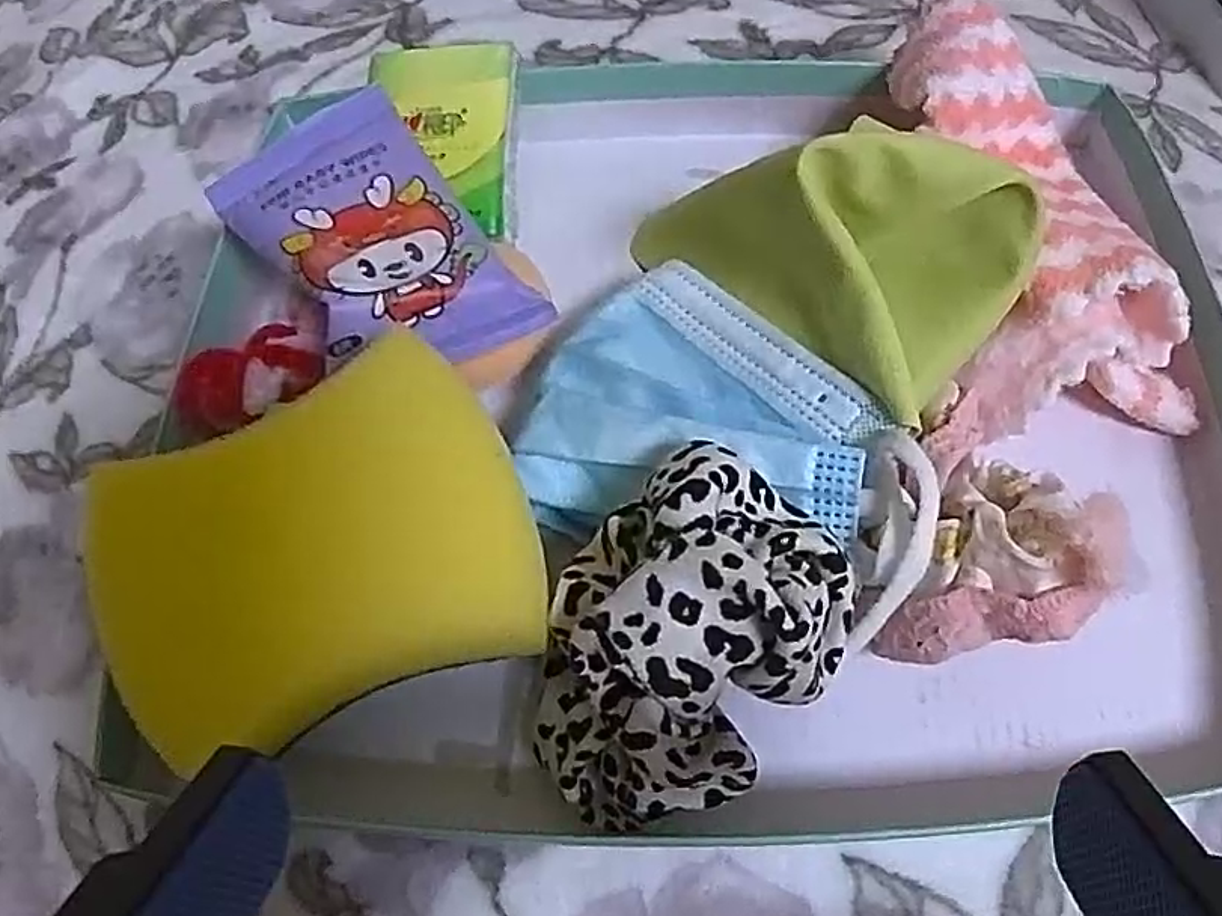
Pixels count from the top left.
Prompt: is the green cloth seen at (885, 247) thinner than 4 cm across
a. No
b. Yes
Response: a

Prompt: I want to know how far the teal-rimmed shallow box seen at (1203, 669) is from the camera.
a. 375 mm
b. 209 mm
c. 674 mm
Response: b

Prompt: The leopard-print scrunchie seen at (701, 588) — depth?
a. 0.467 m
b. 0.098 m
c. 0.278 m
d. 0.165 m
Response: d

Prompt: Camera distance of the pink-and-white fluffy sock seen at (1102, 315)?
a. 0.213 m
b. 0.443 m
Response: a

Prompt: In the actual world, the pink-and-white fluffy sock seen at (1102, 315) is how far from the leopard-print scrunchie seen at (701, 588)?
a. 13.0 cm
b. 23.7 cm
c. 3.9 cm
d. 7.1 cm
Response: a

